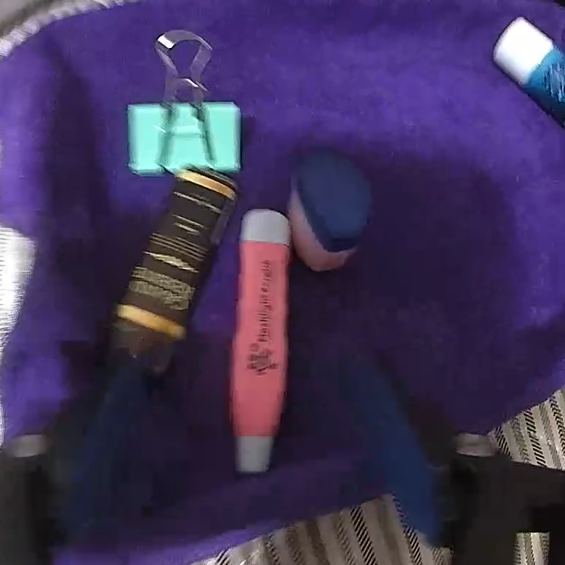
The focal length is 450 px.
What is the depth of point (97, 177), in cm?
16.4
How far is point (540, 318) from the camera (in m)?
0.161
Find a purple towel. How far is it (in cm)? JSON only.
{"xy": [489, 284], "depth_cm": 16.6}
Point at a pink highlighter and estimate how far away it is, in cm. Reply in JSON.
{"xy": [259, 340], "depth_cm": 13.6}
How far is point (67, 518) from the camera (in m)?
0.061
